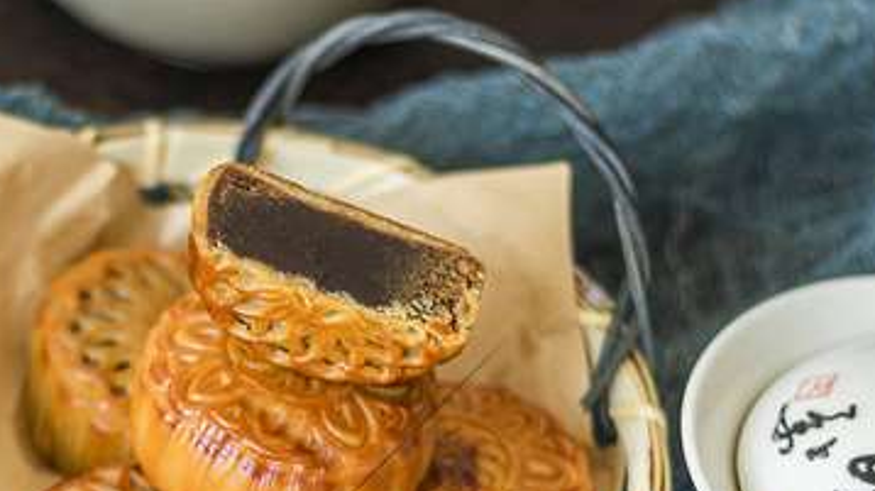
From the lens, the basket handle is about 541 mm away.
